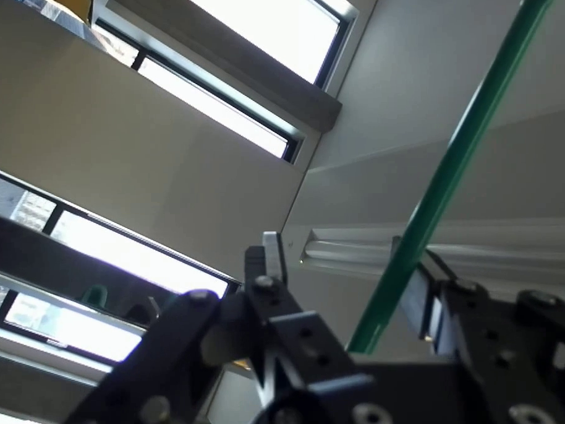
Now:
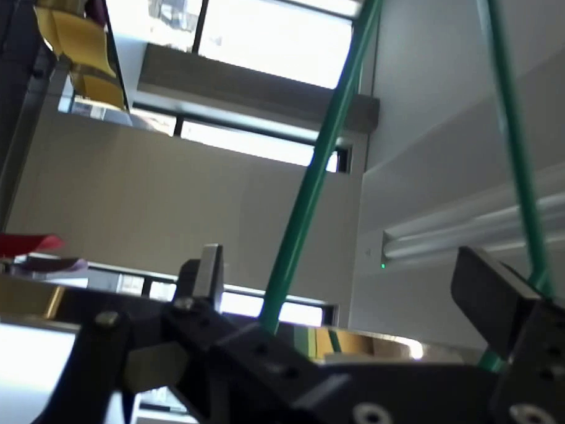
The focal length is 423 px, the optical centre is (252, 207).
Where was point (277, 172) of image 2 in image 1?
[226, 141]
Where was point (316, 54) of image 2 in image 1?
[298, 37]
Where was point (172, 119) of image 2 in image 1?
[134, 50]
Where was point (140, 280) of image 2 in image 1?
[51, 205]
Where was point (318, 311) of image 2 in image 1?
[223, 285]
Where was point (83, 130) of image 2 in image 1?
[30, 27]
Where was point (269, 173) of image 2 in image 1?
[217, 140]
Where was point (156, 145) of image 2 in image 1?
[109, 72]
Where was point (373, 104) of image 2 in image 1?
[336, 107]
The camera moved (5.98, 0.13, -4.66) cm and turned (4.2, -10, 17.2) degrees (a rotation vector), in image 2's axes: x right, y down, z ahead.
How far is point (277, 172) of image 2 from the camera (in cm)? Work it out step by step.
In image 1: (226, 141)
Lens distortion: small
With the camera's turn undone = (226, 141) rotated by (-4.2, 10, -17.2) degrees = (285, 172)
Disparity in x = 285 - 277 = 8 px, too small to triangulate
Depth by eye ≈ 368.4 cm
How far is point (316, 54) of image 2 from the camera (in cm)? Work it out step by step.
In image 1: (298, 37)
Lens distortion: small
With the camera's turn undone = (298, 37) rotated by (-4.2, 10, -17.2) degrees = (323, 51)
Disparity in x = 323 - 316 = 7 px, too small to triangulate
Depth by eye ≈ 440.9 cm
